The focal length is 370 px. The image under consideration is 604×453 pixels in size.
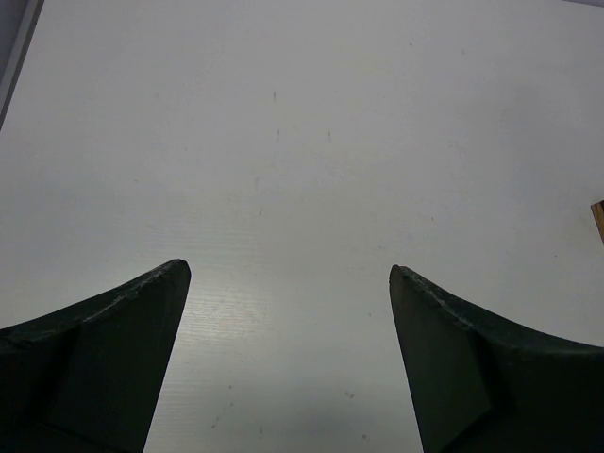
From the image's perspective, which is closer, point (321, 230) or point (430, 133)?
point (321, 230)

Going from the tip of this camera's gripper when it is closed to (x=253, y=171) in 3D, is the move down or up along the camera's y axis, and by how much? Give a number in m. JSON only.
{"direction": "up", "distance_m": 0.084}

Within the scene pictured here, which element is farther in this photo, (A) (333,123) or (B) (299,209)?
(A) (333,123)

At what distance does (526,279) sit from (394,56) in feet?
1.121

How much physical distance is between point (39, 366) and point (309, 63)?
1.608ft

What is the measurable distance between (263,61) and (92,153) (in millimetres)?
237

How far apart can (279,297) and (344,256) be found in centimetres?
8.6

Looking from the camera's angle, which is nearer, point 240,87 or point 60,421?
point 60,421

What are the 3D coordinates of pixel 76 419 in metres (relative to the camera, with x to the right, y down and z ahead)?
(-0.048, 0.041, 0.079)

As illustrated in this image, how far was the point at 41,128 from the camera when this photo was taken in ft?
1.326

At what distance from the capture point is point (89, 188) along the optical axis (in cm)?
39.2

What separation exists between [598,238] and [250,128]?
464 mm

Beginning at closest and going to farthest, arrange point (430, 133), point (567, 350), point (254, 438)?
1. point (567, 350)
2. point (254, 438)
3. point (430, 133)

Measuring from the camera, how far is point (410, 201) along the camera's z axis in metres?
0.447

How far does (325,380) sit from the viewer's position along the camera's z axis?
14.53 inches

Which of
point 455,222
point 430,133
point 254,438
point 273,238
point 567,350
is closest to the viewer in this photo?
point 567,350

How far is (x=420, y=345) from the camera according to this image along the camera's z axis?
0.360 ft

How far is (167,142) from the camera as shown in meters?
0.422

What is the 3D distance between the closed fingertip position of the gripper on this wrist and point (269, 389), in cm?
25.2

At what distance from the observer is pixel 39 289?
1.164ft

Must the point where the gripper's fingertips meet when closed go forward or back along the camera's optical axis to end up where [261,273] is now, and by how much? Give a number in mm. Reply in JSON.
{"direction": "forward", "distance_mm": 243}

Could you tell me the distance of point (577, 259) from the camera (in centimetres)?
45.8

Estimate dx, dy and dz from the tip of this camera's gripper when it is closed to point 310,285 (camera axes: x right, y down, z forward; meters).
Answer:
(0.016, 0.042, 0.247)

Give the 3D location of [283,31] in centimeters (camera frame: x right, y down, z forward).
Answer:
(-2.5, -26.9, 49.8)

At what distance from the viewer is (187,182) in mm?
411

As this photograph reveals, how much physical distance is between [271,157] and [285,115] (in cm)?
6.1

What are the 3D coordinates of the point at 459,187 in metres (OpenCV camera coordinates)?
(0.197, -0.054, 0.464)
